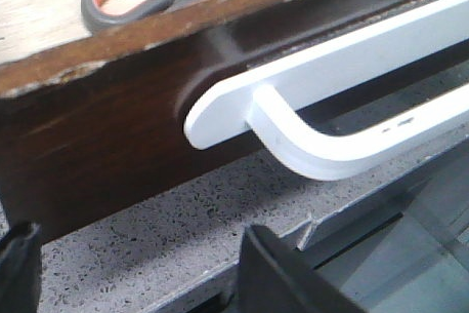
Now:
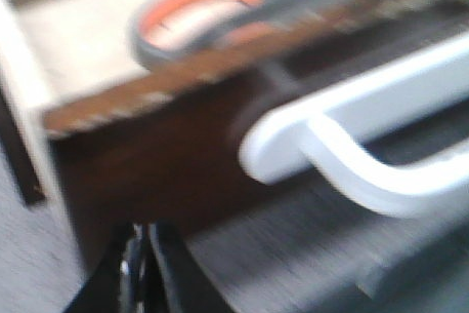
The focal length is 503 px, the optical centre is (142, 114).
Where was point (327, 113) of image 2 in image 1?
[271, 83]
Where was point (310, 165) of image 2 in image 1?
[253, 134]
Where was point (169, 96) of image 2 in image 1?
[108, 60]
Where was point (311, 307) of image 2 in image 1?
hidden
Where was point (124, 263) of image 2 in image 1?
on the gripper
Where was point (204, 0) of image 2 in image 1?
out of view
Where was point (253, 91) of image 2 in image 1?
[197, 59]
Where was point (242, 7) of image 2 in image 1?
out of view
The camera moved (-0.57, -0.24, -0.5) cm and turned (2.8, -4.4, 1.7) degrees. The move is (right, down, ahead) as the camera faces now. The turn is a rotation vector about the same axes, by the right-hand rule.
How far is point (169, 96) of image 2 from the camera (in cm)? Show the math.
In image 1: (108, 60)
Lens distortion: small
With the camera's turn undone = (108, 60) rotated by (-2.8, 4.4, -1.7) degrees = (146, 85)
Shift in x = 146 − 169 = -23 px
Pixels from centre = 146 − 142 = 4 px
Depth = (focal length × move right − pixels from centre × move ahead) ÷ shift = (503 × (-0.57) − 4 × (-0.5)) ÷ (-23) = (-286.71 − (-2)) ÷ (-23) = -284.71 ÷ (-23) = 12.4 cm
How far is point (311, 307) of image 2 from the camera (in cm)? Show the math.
In image 1: hidden, so can't triangulate
Depth ≈ 27.1 cm
